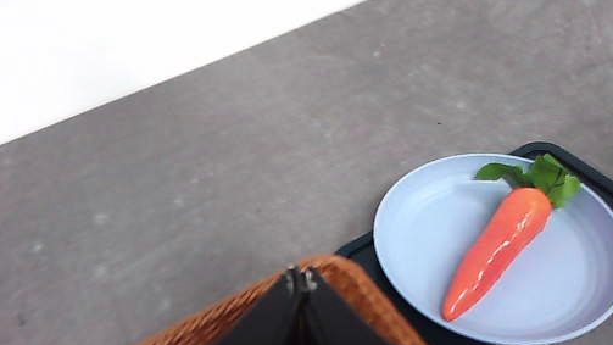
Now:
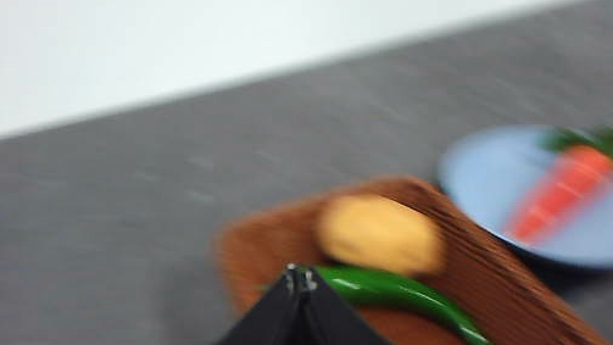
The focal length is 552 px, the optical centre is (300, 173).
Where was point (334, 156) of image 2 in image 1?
[258, 196]
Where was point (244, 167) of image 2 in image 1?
[157, 221]
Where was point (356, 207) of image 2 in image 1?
hidden
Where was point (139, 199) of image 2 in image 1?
[39, 278]
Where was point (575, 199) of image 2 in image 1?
[517, 251]
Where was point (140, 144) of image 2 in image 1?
[37, 196]
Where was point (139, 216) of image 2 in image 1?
[40, 304]
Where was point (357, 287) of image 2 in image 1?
out of view
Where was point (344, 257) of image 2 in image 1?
out of view
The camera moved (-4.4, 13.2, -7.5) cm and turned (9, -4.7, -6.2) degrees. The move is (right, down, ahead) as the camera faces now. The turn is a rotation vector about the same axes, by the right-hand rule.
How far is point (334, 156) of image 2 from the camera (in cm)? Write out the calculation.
In image 1: (258, 196)
Lens distortion: small
Corrected for the turn = (258, 196) rotated by (-9, 4.7, 6.2) degrees = (296, 282)
Parallax in y = 282 - 156 = 126 px
Pixels from centre = 282 - 173 = 109 px
Depth = (focal length · move down - pixels from centre · move ahead) / parallax = (552 · 13.2 - 109 · (-7.5)) / 126 = (7286.4 - (-817.5)) / 126 = 8103.9 / 126 = 64.3 cm
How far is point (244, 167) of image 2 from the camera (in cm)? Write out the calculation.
In image 1: (157, 221)
Lens distortion: small
Corrected for the turn = (157, 221) rotated by (-9, 4.7, 6.2) degrees = (193, 295)
Parallax in y = 295 - 167 = 128 px
Pixels from centre = 295 - 173 = 122 px
Depth = (focal length · move down - pixels from centre · move ahead) / parallax = (552 · 13.2 - 122 · (-7.5)) / 128 = (7286.4 - (-915)) / 128 = 8201.4 / 128 = 64.1 cm
